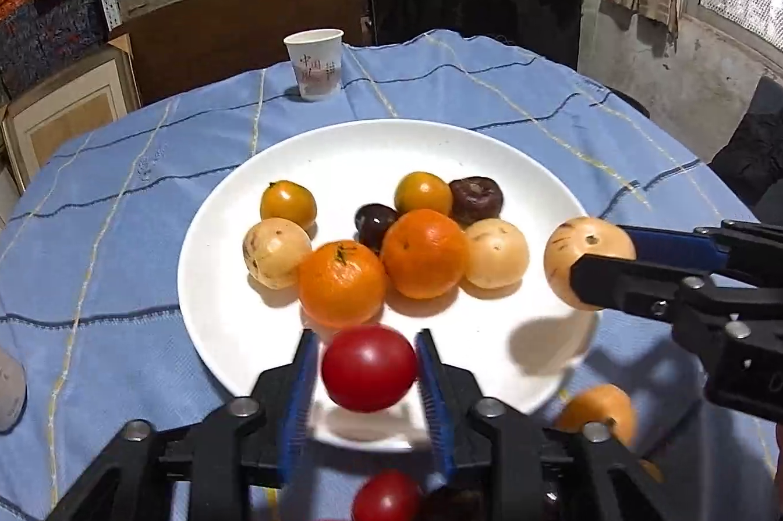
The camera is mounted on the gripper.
Does `assert z(the red tomato located at (369, 368)) >= z(the paper cup)` pass, with z the distance along the camera's optical axis? Answer in JSON.
Answer: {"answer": "no"}
Would it be incorrect to say the red tomato located at (369, 368) sits farther from the lens than the paper cup? Answer in JSON.
Answer: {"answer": "yes"}
